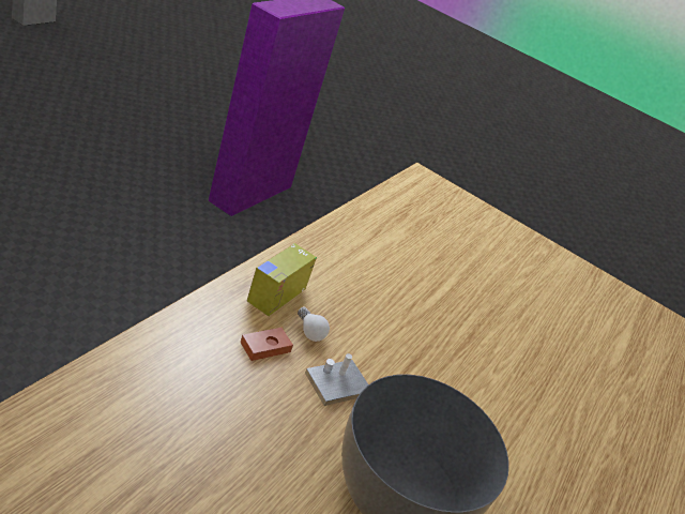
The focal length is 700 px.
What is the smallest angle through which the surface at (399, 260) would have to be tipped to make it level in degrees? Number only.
0

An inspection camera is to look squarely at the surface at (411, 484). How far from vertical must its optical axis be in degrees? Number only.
0

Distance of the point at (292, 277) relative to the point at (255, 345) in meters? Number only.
0.128

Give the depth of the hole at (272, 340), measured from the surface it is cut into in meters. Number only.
0.006

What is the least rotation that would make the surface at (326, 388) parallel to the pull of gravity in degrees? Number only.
89

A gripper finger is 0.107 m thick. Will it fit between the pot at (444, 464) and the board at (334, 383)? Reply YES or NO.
NO

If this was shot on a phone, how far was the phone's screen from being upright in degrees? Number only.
34

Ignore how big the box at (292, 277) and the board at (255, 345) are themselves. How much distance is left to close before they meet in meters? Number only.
0.038

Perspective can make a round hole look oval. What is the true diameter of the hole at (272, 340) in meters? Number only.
0.019

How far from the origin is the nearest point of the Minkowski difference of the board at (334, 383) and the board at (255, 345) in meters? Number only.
0.041

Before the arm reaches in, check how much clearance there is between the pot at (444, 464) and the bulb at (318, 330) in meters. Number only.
0.158

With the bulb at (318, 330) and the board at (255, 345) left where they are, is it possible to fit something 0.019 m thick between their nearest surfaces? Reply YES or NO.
YES

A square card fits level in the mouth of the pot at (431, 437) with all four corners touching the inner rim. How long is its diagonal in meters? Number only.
0.193

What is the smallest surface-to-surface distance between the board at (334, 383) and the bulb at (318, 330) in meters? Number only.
0.044

